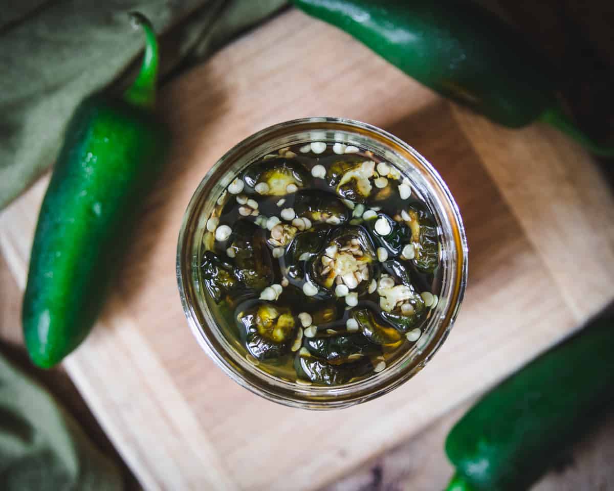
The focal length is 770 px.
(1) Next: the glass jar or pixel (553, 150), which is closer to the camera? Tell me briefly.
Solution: That would be the glass jar.
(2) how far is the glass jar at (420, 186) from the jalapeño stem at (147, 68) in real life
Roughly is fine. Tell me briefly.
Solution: Around 0.09 m, point to point.
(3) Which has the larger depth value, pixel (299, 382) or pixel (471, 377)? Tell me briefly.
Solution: Pixel (471, 377) is the farther one.
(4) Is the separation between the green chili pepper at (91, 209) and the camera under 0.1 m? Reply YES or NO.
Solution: NO
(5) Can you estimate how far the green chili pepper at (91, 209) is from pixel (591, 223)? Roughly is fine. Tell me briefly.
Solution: Somewhere around 0.16 m.
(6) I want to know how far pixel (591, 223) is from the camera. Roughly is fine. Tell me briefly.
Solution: 0.25 m or so.
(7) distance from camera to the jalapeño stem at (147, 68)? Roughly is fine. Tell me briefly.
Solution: It's 0.24 m away.
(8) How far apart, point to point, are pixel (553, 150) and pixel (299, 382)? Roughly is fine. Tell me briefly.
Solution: The distance is about 0.11 m.
